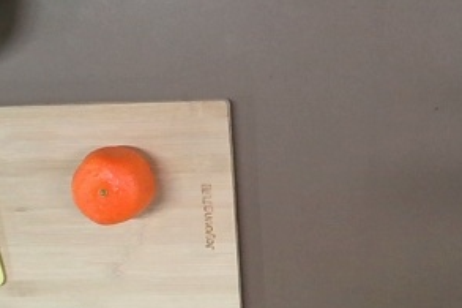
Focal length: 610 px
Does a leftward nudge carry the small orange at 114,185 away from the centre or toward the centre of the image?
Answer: Away from the centre
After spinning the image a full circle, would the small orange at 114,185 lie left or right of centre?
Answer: Left
